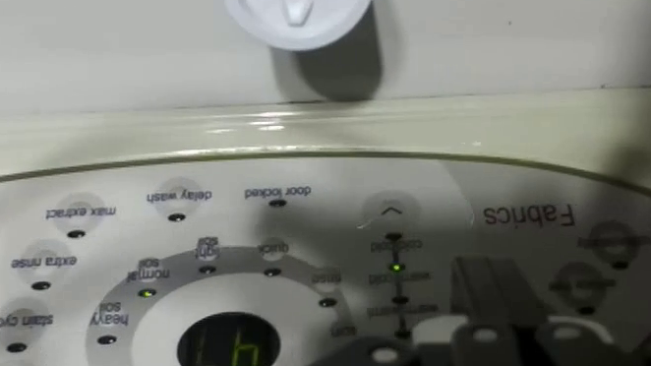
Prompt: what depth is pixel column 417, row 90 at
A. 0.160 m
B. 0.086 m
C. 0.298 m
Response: C. 0.298 m

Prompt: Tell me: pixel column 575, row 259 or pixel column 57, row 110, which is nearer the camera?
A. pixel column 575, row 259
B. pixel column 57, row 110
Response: A. pixel column 575, row 259

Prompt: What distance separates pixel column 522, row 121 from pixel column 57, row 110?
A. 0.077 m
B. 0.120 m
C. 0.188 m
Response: C. 0.188 m

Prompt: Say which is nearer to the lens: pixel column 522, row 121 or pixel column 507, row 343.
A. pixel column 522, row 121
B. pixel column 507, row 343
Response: B. pixel column 507, row 343

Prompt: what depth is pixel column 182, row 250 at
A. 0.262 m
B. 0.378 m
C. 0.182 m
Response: A. 0.262 m

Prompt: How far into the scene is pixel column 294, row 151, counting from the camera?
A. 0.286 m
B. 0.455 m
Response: A. 0.286 m

